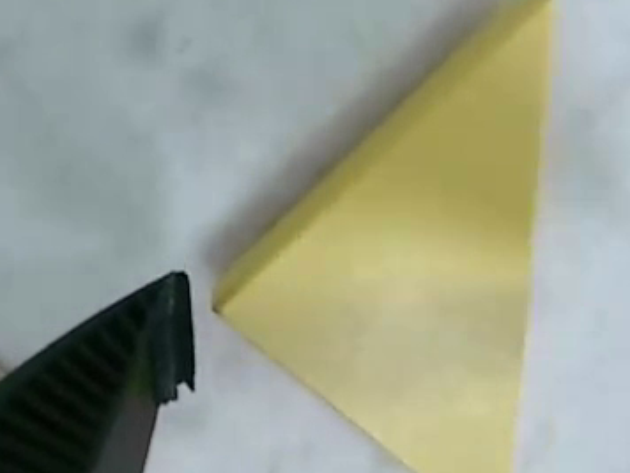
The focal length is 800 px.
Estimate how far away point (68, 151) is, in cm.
13.1
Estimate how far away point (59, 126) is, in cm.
13.0
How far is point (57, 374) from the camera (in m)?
0.102
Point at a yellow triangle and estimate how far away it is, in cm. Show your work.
Position in the image: (386, 291)
Edge pixels: (269, 232), (530, 258)
Size in the image = √((530 - 269)² + (258 - 232)²) = 262 px
True size ≈ 4.5 cm
Distance from the camera = focal length · true size / size in the image = 800 · 4.5 / 262 = 13.7 cm
